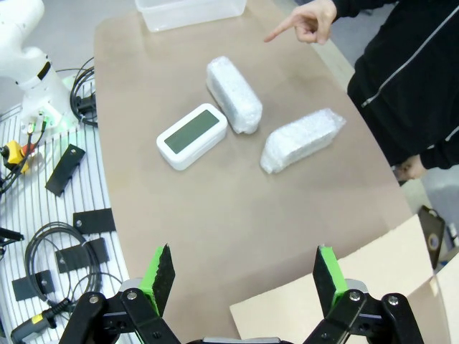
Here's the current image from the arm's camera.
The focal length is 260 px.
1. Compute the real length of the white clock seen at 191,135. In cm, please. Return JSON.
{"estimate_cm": 14.0}
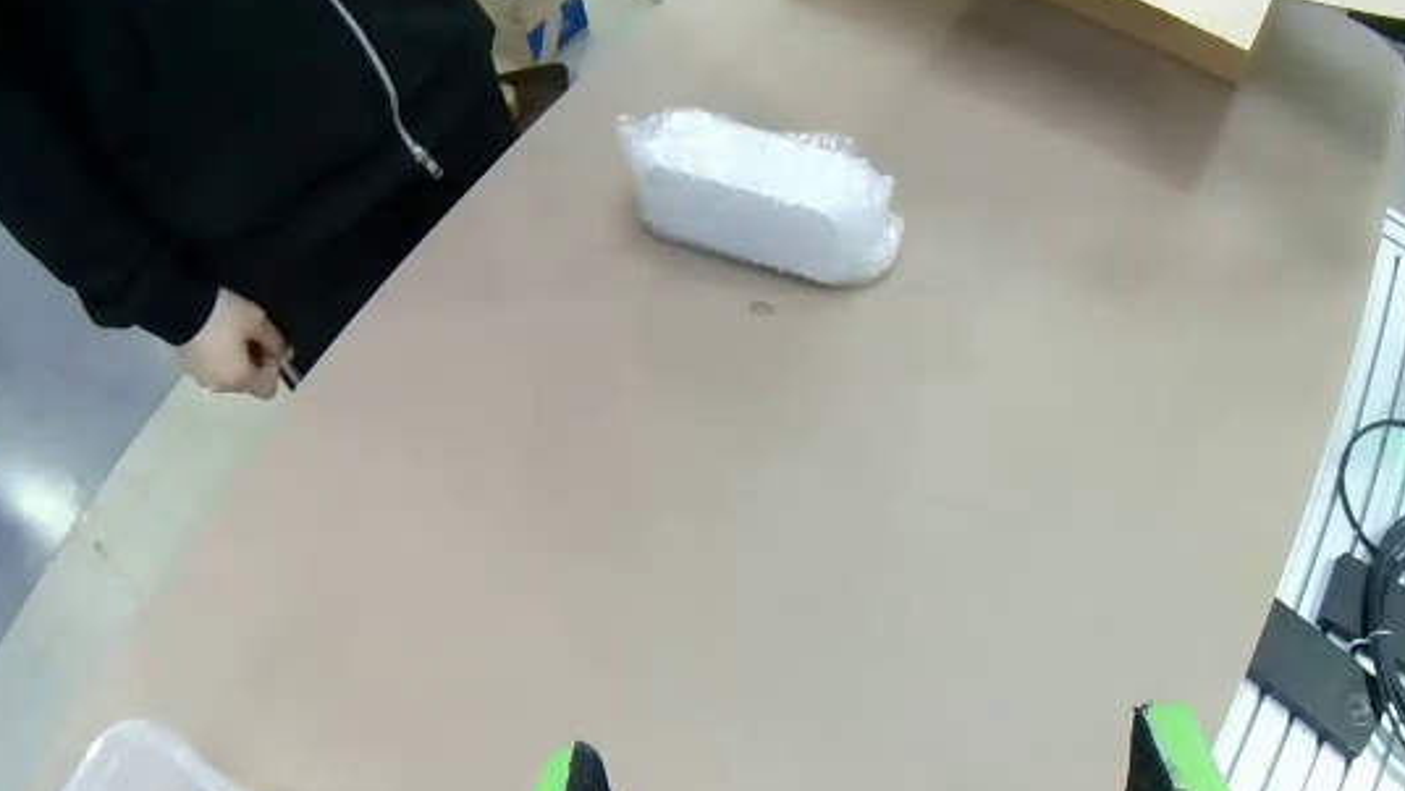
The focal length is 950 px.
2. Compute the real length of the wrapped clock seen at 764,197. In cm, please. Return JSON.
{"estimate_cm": 17.2}
